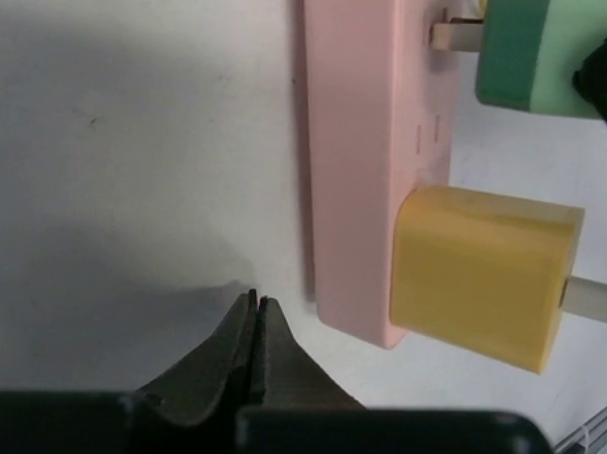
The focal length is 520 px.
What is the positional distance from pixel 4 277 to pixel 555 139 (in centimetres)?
27.4

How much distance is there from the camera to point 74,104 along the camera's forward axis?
4.17 inches

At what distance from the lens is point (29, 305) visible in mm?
110

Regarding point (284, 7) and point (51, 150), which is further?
point (284, 7)

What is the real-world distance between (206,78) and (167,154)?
21 millimetres

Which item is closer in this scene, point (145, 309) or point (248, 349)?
point (248, 349)

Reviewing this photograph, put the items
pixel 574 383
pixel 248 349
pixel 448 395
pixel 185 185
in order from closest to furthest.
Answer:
pixel 248 349
pixel 185 185
pixel 448 395
pixel 574 383

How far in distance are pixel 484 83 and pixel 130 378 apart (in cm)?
11.3

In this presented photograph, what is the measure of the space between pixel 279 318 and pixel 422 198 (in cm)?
5.3

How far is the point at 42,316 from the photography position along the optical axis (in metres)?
0.11

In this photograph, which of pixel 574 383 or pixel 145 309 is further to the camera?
pixel 574 383

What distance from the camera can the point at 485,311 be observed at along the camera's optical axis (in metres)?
0.14

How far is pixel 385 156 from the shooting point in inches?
5.25

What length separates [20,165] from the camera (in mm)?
102

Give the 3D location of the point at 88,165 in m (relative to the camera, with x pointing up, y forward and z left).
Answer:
(0.013, 0.112, 0.047)

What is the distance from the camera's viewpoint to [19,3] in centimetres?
9.4

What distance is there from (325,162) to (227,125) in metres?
0.03

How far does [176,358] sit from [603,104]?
0.390 ft

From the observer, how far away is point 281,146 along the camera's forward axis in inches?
5.87

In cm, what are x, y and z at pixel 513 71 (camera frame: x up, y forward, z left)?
(3.2, 10.8, -4.3)

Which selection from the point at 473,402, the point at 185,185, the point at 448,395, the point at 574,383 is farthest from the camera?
the point at 574,383

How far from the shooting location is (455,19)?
13.8 centimetres

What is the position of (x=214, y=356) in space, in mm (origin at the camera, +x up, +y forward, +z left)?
(-24, 95, 17)
